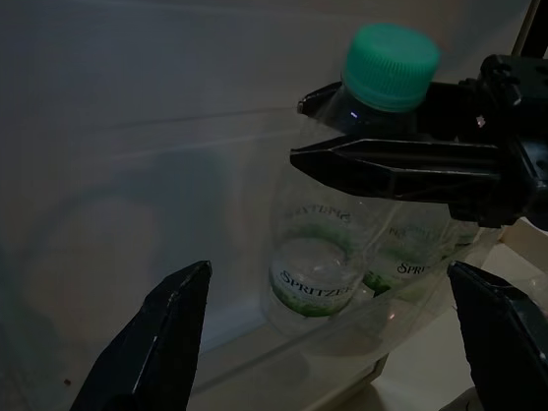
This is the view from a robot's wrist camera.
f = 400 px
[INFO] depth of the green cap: 12.3 centimetres
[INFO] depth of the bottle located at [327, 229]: 18.1 centimetres
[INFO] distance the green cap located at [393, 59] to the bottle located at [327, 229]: 8.1 centimetres
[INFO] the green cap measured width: 2.8 centimetres
